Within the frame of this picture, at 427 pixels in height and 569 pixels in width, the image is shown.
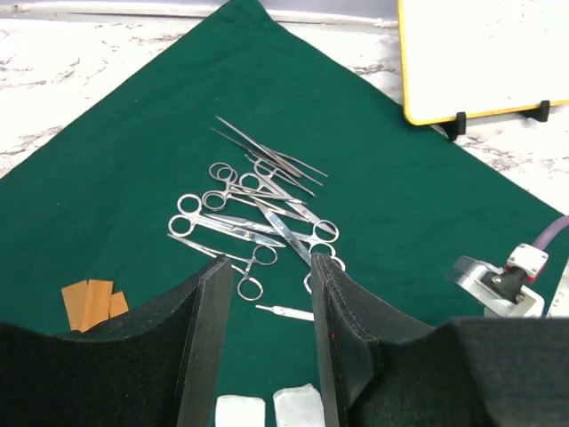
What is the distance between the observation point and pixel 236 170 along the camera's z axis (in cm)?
43.4

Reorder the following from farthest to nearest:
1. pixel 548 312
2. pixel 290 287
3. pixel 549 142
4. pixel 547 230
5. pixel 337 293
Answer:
pixel 549 142 > pixel 548 312 > pixel 290 287 > pixel 547 230 > pixel 337 293

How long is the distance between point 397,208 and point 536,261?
22.4 centimetres

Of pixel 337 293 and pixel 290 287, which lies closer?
pixel 337 293

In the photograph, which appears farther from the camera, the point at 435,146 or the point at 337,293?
the point at 435,146

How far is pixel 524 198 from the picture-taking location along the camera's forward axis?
47.9 centimetres

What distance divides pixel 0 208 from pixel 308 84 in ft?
1.329

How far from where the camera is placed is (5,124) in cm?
42.0

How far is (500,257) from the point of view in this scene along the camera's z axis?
0.442 metres

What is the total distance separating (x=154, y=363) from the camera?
61mm

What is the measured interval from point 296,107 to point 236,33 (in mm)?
148

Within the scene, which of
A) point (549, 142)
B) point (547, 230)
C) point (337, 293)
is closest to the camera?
point (337, 293)

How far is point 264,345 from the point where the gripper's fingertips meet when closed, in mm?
249

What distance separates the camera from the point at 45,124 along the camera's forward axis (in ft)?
1.398

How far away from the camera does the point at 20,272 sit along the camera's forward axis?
0.359m

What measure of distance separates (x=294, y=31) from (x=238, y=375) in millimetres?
489

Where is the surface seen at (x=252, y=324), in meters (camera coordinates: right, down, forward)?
(-0.038, 0.114, 0.374)

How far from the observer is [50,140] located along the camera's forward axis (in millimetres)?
411

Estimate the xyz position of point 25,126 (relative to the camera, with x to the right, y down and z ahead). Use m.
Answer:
(-0.322, -0.112, 0.423)

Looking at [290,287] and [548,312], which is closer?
[290,287]

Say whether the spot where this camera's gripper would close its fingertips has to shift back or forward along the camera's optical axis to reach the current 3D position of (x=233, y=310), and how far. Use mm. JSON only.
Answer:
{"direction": "forward", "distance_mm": 228}

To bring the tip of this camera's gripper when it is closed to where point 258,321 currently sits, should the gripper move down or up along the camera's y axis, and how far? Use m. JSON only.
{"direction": "down", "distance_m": 0.093}

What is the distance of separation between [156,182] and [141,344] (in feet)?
1.262

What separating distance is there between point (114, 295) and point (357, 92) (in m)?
0.410

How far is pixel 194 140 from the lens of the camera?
44.0cm

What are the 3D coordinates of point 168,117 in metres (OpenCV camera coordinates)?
(-0.153, -0.128, 0.445)

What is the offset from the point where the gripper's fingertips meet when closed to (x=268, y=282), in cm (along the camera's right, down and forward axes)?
(-1.5, 5.4, 24.4)
